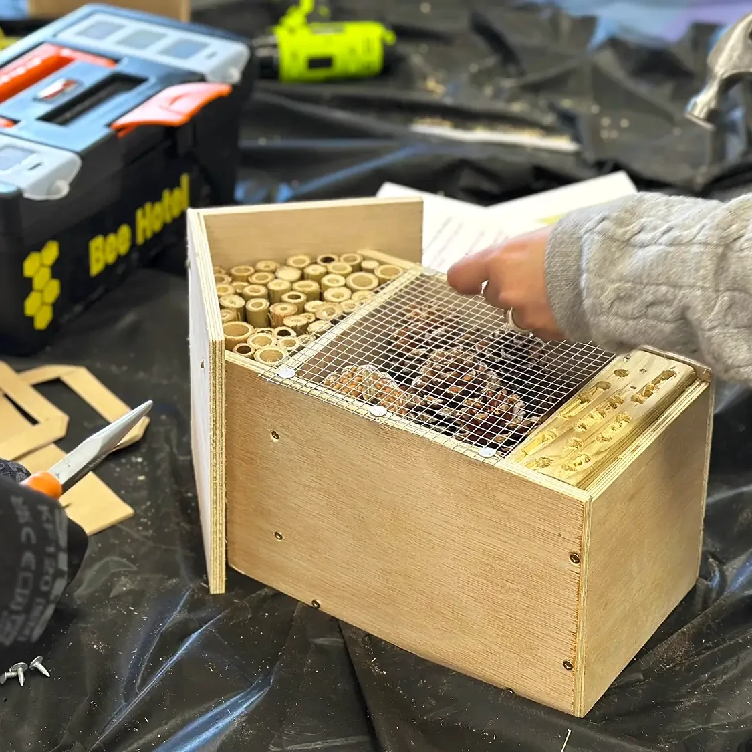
For this image, is the camera closer to the bundle of bamboo tubes at (293, 300) or not, when compared with the wooden bee hotel box at (436, 454)? (Y/N) N
For this image, is the camera closer to the wire mesh screen at (440, 367) or not, when compared with the spot at (69, 47)? (Y/N) Y
For this image, is the camera closer to the spot at (16, 146) or not, when compared with the spot at (121, 587)? (Y/N) N
Quick one: depth of the plywood panel at (403, 537)? (Unit: cm) Round it. roughly 83cm
Given 33cm, is the spot at (625, 507) nearer the camera than that? (Y/N) N
Estimate the true distance between the plywood panel at (403, 537) and the spot at (121, 587). (Unit: cm) Round it. roughly 19cm
I need the actual distance from the bundle of bamboo tubes at (293, 300) to the wire mesh screen at (440, 367), not the on-screen one. (Unit: cm) Round it. roughly 11cm
